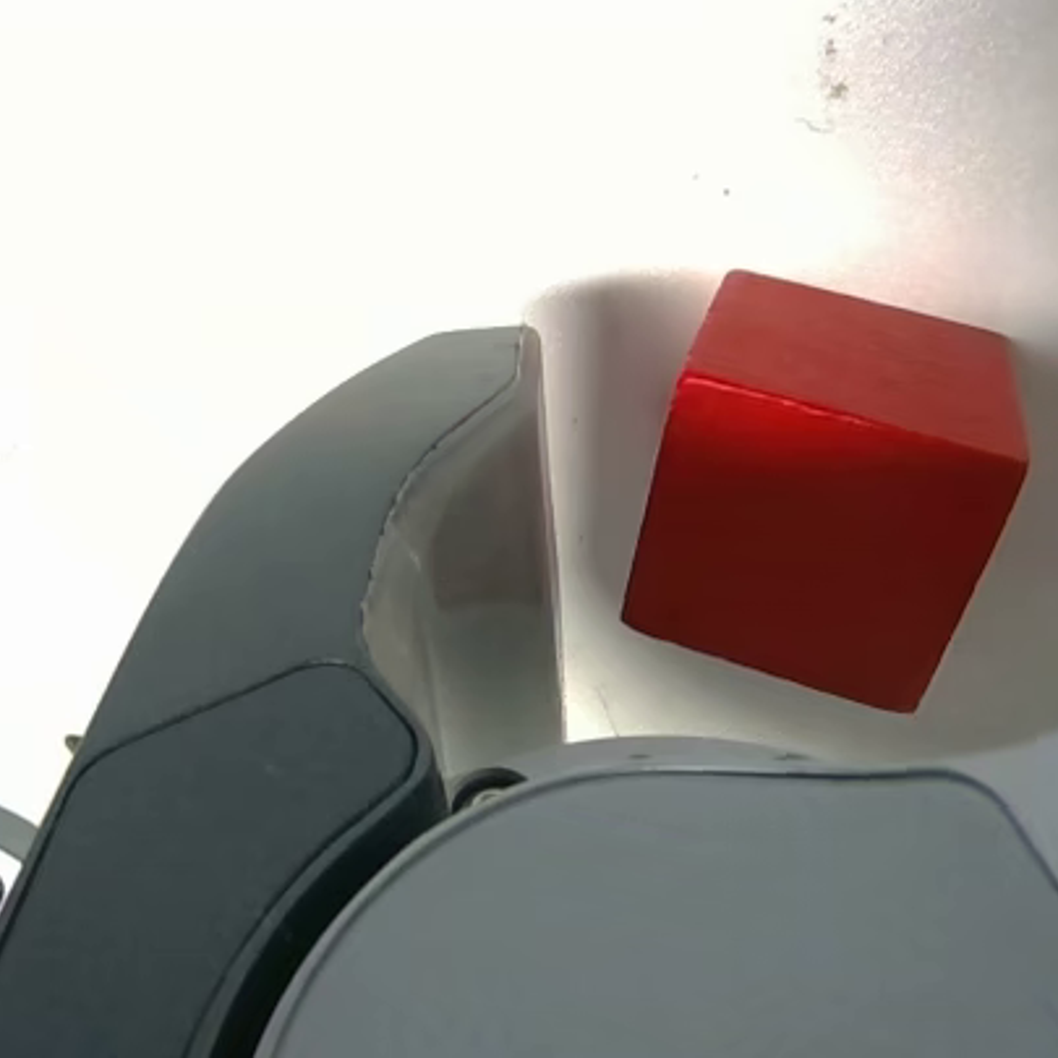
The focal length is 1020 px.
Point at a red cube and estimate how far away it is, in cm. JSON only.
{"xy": [826, 487], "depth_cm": 11.8}
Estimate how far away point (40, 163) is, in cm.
18.2
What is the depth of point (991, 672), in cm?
16.8
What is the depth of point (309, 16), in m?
0.15
